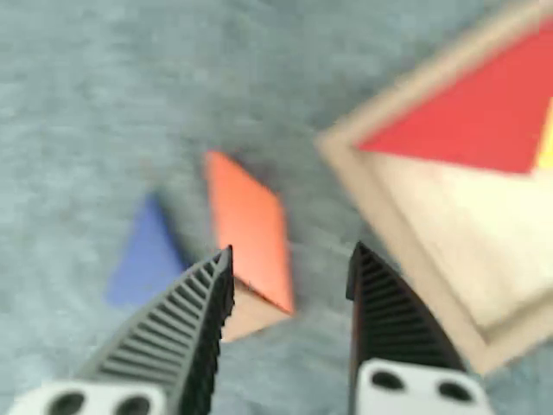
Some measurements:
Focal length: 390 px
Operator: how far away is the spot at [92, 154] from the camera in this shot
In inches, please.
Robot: It's roughly 6.4 in from the lens.
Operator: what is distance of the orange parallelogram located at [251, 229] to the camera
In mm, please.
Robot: I'd say 155 mm.
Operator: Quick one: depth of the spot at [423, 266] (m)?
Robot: Approximately 0.162 m.
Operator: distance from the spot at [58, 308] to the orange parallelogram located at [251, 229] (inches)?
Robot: 3.8 in or so.
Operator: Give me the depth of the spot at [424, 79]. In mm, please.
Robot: The spot at [424, 79] sits about 145 mm away.
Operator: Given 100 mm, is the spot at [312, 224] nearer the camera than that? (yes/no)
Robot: no
